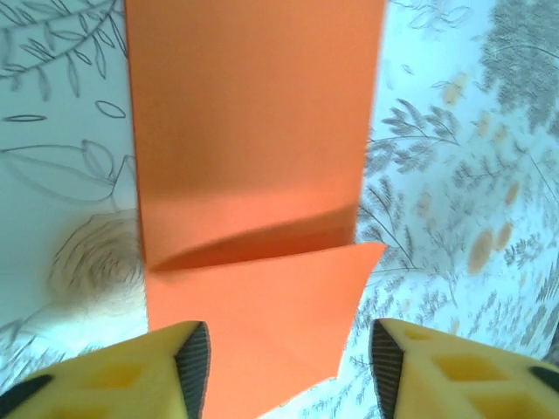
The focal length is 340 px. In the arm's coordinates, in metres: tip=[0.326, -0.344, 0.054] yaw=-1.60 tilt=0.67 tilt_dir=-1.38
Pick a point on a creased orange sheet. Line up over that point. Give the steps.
Creased orange sheet: at (253, 89)
Spot straight below the gripper: (219, 276)
Error right in the picture ≈ 0.017 m
Error up in the picture ≈ 0.065 m
Picture right, in the arm's axes = (cos(yaw), sin(yaw)) = (cos(-1.60), sin(-1.60)) = (-0.029, -1.000)
Picture up, in the arm's axes = (-sin(yaw), cos(yaw)) = (1.000, -0.029)
Move = error right × picture right + error up × picture up = 0.017 × (-0.029, -1.000) + 0.065 × (1.000, -0.029) = (0.065, -0.019) m
Target = tip + move = (0.326, -0.344) + (0.065, -0.019) = (0.391, -0.363) m
Length of the move = √(0.065² + (-0.019)²) = 0.068 m
Lined up before moving (within 0.02 m)? 0.068 ≥ 0.02, so no
